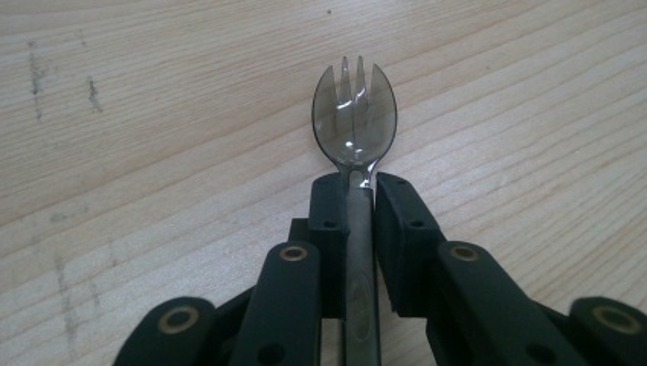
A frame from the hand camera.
The camera sees pixel (133, 238) at a depth of 115 mm.
Pixel (426, 255) is at a depth of 75 mm.
From the lens, pixel (38, 147) is about 127 mm away.
Along the camera's viewing axis, pixel (518, 278) is 111 mm out.
In this image, the depth of pixel (269, 81) is roughly 139 mm.
